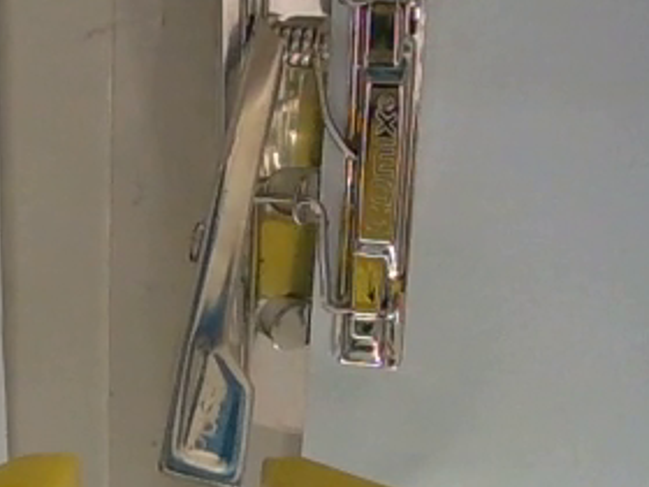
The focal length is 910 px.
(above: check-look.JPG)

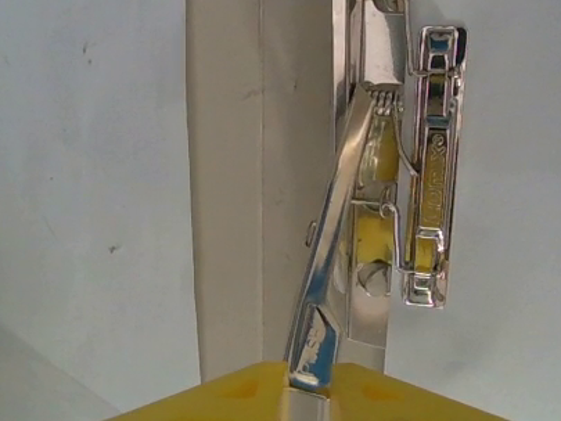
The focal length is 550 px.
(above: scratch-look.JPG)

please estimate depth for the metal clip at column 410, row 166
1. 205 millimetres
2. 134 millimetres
2.
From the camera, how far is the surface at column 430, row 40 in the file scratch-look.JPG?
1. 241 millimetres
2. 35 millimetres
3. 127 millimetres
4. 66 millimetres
3.
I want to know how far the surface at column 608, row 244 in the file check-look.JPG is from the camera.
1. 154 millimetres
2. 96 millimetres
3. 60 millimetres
1.
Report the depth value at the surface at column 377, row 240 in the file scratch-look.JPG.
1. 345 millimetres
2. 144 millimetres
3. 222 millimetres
2.
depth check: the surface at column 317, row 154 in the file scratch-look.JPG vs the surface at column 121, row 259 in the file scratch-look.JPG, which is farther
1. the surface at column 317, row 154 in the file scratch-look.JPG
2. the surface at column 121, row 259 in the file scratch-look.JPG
2.
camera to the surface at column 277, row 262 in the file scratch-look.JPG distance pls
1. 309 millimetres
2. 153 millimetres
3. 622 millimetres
2.
